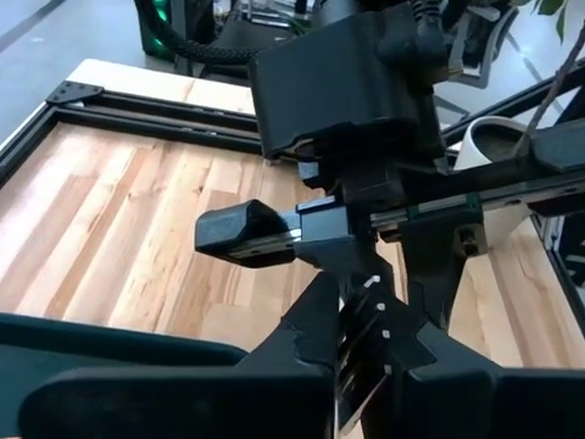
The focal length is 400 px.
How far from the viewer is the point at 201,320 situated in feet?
1.371

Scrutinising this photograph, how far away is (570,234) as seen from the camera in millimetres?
662

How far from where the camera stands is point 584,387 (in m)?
0.034

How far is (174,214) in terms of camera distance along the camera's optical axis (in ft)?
1.673

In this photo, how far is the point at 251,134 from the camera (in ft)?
2.031

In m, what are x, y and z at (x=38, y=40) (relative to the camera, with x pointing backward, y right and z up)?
(-2.387, -1.488, 1.047)

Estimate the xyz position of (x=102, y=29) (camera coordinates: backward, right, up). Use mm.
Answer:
(-2578, -1207, 1210)

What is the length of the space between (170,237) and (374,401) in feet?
1.446

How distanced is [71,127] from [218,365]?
1.416 feet

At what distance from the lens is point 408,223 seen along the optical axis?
176 mm

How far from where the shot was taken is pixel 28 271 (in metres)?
0.430

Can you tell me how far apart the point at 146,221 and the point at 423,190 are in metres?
0.400

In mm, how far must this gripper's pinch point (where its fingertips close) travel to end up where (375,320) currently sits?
34

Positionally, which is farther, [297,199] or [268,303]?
[297,199]

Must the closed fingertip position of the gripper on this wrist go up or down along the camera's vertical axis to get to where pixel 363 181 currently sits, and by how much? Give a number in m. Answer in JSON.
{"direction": "up", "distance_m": 0.037}

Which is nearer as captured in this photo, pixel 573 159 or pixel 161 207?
pixel 573 159

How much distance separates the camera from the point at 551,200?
16.3 centimetres

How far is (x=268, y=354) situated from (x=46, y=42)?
116.01 inches

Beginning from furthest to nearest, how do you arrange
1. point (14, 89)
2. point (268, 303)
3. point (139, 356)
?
point (14, 89)
point (268, 303)
point (139, 356)

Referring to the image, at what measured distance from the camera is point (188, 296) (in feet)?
1.422

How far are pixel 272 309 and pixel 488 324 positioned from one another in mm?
257

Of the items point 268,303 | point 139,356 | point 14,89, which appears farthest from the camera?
point 14,89

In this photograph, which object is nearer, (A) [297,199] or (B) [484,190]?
(B) [484,190]

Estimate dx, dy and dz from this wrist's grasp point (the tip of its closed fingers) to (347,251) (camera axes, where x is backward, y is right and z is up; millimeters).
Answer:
(-73, 9, 5)

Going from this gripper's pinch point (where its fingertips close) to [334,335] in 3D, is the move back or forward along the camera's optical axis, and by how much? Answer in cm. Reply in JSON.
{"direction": "back", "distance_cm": 3.9}

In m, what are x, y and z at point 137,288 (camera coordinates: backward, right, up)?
(-0.433, -0.167, -0.074)

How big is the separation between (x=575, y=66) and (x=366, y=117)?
49.7 centimetres
